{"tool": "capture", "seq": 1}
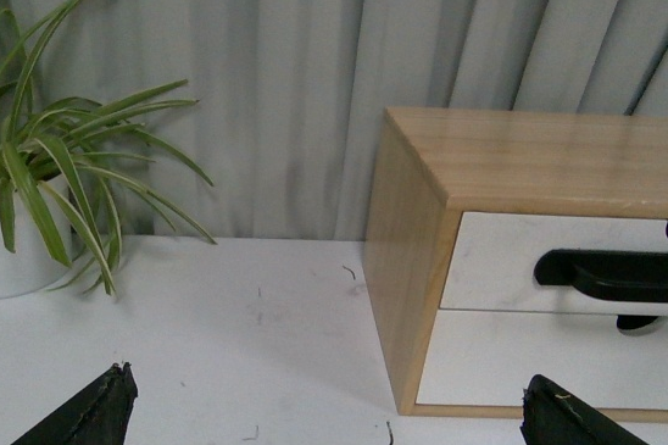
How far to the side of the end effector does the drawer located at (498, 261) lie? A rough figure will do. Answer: 6 inches to the right
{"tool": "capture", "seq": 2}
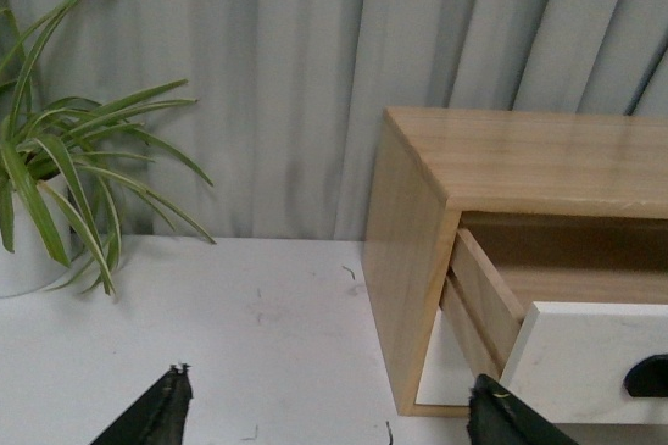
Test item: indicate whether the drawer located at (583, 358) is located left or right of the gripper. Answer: Right
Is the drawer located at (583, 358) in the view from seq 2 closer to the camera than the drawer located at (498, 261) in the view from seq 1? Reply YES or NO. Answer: YES
